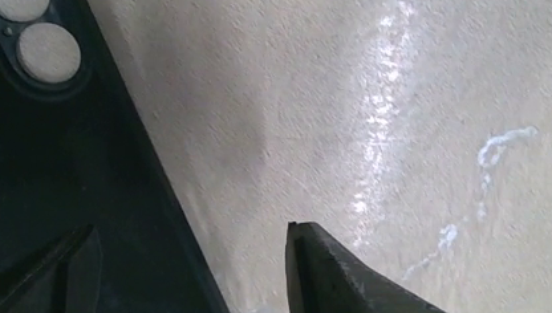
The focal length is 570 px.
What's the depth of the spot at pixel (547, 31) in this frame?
Maybe 16.1 cm.
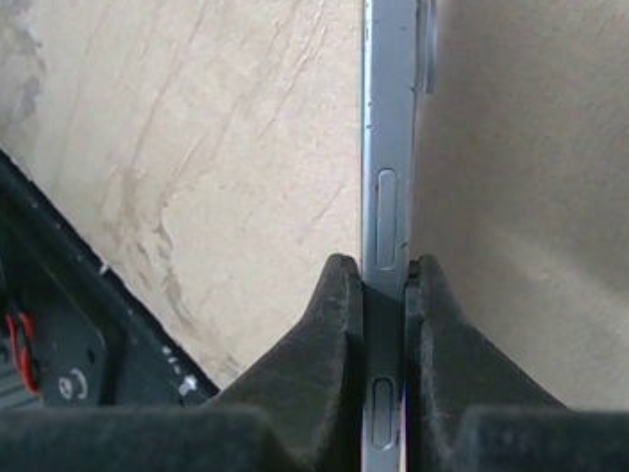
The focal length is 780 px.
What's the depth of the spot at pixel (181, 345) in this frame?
Maybe 30.3 cm.
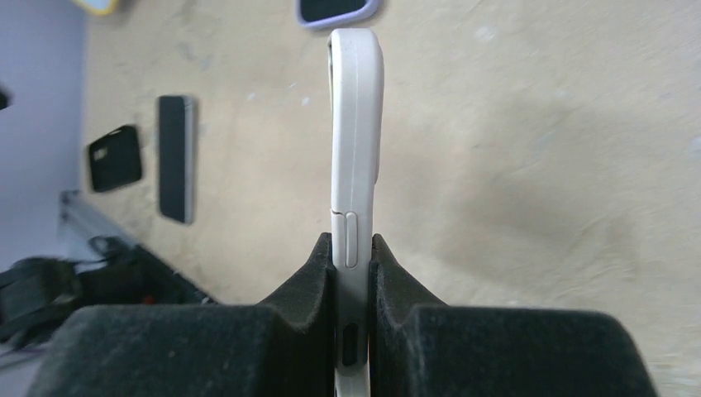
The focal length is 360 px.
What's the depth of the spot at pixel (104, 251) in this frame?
Maybe 52.3 cm.
